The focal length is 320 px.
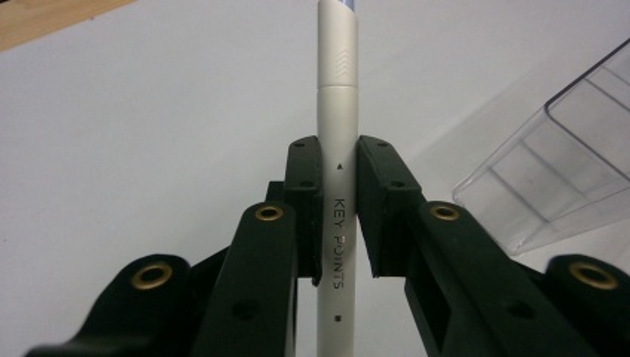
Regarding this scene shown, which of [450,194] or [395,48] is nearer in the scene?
[450,194]

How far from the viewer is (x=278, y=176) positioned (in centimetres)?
24.6

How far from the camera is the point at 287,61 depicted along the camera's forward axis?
29.7cm

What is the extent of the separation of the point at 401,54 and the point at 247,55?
0.146m

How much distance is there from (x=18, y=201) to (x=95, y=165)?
0.055 meters

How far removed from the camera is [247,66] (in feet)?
0.959

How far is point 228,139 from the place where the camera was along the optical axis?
0.849 feet

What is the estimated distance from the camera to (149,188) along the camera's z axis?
23.8cm

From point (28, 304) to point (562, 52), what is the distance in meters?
0.482

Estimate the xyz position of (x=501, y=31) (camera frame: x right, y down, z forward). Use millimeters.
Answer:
(189, -149, 324)

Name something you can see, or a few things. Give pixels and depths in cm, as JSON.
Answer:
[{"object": "white pen", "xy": [338, 127], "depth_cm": 9.4}]

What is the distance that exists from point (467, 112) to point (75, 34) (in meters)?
0.368

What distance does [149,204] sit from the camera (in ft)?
0.763

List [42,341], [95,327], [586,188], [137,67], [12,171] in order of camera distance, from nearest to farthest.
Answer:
1. [95,327]
2. [586,188]
3. [42,341]
4. [12,171]
5. [137,67]

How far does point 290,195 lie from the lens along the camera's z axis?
77mm

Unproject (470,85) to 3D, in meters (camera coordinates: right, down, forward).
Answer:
(0.141, -0.085, 0.292)

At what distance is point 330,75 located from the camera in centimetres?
9.3

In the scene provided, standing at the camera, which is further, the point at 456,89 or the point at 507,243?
the point at 456,89
